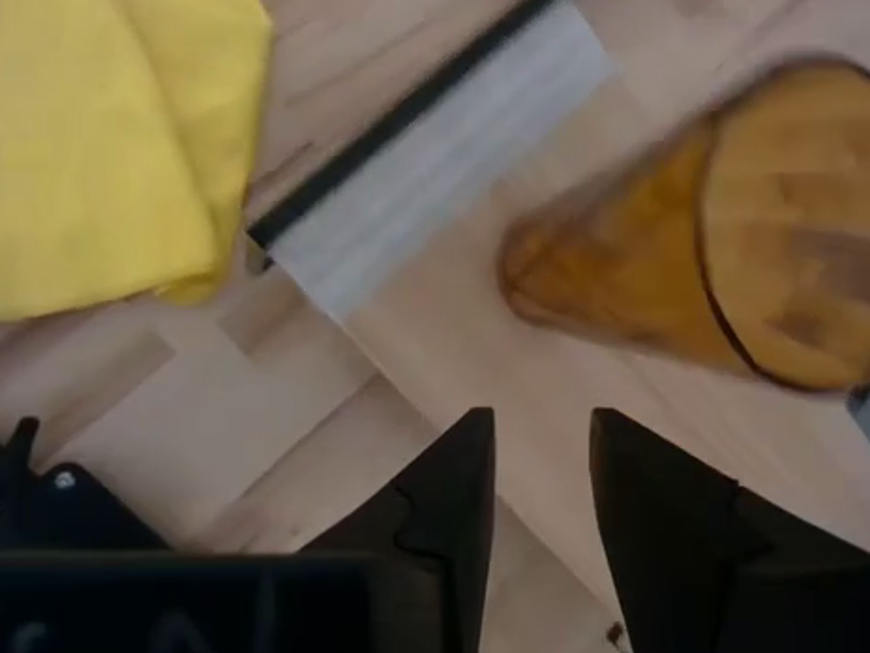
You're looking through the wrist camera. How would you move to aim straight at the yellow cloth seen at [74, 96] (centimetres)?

It needs 24.9 centimeters left and 6.6 centimeters up.

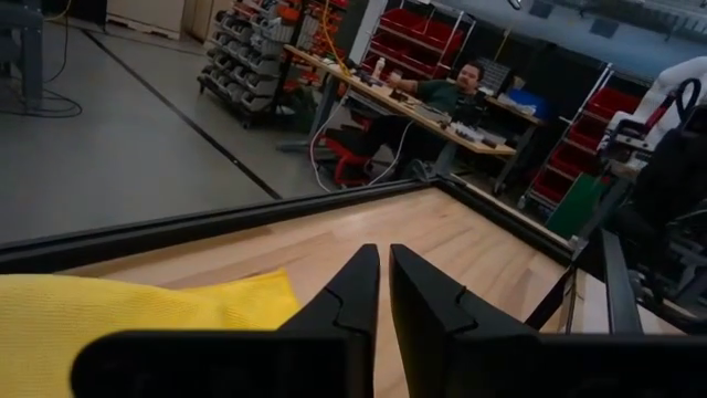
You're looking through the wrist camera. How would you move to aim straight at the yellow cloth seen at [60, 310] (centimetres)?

It needs 18.3 centimeters left and 7.4 centimeters down.

